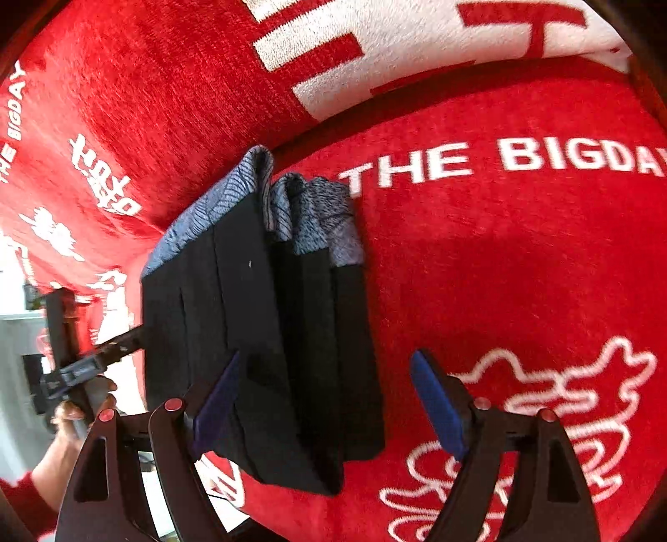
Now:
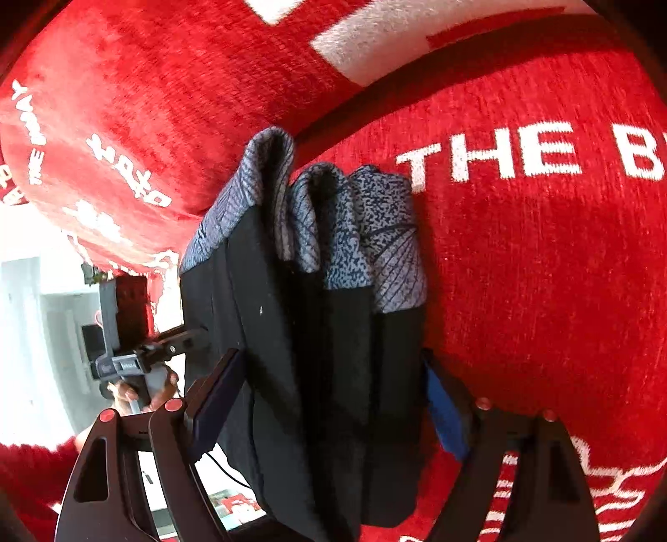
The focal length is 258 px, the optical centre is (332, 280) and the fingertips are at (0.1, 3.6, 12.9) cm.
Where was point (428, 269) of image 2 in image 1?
[364, 244]
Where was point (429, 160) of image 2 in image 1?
[363, 175]
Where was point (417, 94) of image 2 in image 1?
[356, 130]
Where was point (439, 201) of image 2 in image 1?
[370, 201]
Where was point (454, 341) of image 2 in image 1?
[387, 299]
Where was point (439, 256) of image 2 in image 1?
[371, 237]
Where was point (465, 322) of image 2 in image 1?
[394, 281]
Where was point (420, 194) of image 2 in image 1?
[357, 198]
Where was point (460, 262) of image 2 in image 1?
[386, 240]
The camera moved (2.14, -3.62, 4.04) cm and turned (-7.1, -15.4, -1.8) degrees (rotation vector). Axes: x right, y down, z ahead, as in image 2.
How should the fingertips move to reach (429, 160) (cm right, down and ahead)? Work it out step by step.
Match in image 1: (363, 175)
Lens distortion: too large to triangulate
Depth: about 11.9 cm
Right of the camera: about 5.1 cm
Down from the camera: about -6.3 cm
Offset = (right, down, depth) - fingertips = (5.1, -6.3, 11.9) - (0.1, 3.6, 12.9) = (5.0, -9.9, -1.0) cm
Between the fingers? no
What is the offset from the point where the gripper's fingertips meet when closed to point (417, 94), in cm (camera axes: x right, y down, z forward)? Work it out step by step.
Match in image 1: (356, 130)
Lens distortion: too large to triangulate
Depth: about 11.6 cm
Right of the camera: about 5.0 cm
Down from the camera: about -10.9 cm
Offset = (right, down, depth) - fingertips = (5.0, -10.9, 11.6) - (0.1, 3.6, 12.9) = (4.9, -14.5, -1.3) cm
Between the fingers? no
